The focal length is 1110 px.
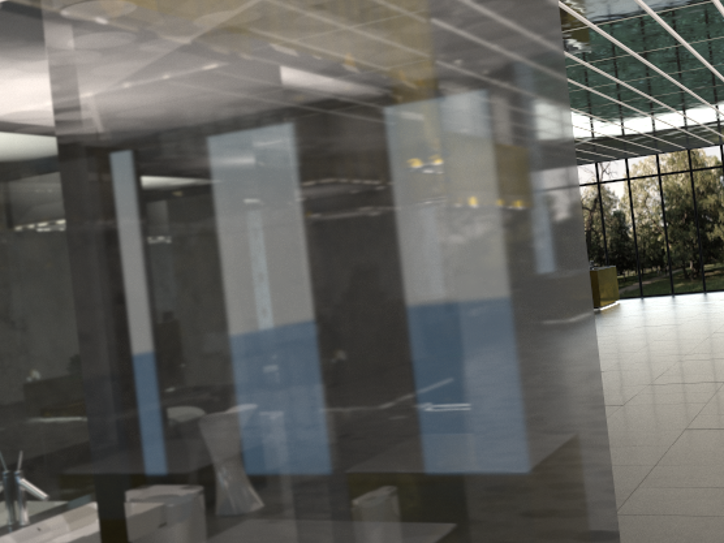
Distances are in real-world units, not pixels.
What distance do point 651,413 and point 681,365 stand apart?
6.14 meters

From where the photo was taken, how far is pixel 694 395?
60.9 ft

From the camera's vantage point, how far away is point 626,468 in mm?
13178

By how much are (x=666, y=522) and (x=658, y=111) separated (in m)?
22.9

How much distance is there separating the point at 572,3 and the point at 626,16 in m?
1.84

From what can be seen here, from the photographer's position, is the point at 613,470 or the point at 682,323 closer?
the point at 613,470

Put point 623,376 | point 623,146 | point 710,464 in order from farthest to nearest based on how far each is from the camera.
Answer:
point 623,146
point 623,376
point 710,464

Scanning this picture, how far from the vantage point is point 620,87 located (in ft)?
84.9

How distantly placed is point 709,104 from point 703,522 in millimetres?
23660

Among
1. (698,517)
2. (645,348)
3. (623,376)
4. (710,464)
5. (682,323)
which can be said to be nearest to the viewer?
(698,517)

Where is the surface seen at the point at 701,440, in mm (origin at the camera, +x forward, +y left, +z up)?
(14532, -4097, -2088)

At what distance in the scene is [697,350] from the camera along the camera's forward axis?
25306 mm

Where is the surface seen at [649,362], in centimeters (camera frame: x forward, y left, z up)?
(2388, -574, -186)

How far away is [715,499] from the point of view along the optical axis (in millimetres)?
11330

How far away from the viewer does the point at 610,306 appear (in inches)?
1768

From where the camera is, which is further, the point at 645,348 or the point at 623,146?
the point at 623,146

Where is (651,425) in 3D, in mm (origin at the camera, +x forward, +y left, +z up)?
(16012, -3878, -2103)

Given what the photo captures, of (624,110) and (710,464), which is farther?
(624,110)

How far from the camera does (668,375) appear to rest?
70.3ft

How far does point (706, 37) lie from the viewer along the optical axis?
2051cm

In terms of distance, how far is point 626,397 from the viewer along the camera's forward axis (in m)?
18.9

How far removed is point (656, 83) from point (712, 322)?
919 centimetres

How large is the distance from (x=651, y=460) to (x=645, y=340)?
15.9 m
